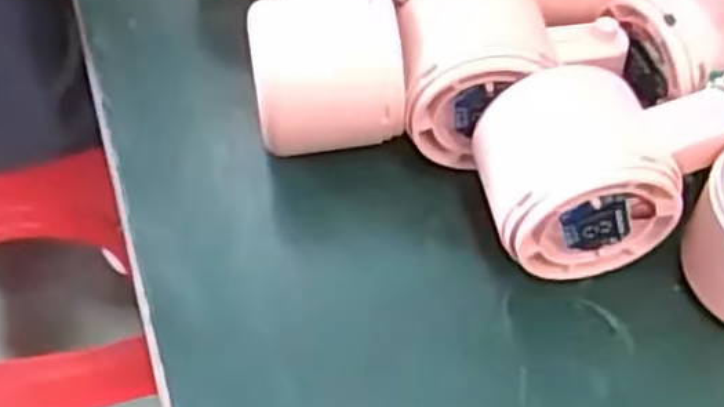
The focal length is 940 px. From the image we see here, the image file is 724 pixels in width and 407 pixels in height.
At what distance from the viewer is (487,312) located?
0.325 m

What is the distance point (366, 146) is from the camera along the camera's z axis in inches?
14.07

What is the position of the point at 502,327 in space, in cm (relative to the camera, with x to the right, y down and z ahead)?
(4.7, 4.2, 32.2)

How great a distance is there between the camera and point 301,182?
0.362 meters

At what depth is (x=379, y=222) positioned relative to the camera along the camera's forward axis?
34.9 cm

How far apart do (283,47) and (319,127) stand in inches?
1.25

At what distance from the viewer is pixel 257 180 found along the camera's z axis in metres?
0.359

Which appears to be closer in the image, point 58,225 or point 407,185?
point 407,185

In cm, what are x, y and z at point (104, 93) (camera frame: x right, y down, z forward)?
(-10.7, -4.6, 38.5)

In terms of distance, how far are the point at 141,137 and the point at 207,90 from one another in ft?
0.120

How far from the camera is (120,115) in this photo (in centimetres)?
37.9

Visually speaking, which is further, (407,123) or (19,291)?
(19,291)

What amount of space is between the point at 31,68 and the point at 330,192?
1.109 ft

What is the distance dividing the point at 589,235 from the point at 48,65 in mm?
422

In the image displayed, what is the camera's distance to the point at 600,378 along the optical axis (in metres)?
0.308

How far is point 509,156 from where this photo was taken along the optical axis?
330mm

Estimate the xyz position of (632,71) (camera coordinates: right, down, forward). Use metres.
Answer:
(0.099, -0.049, 0.347)

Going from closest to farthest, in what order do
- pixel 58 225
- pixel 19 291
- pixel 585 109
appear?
pixel 585 109
pixel 58 225
pixel 19 291

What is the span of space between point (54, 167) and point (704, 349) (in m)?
0.592

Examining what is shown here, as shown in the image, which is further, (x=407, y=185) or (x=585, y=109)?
(x=407, y=185)

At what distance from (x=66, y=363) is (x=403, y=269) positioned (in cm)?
71.2

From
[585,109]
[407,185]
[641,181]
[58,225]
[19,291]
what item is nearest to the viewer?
[641,181]

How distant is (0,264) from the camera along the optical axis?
1232 mm
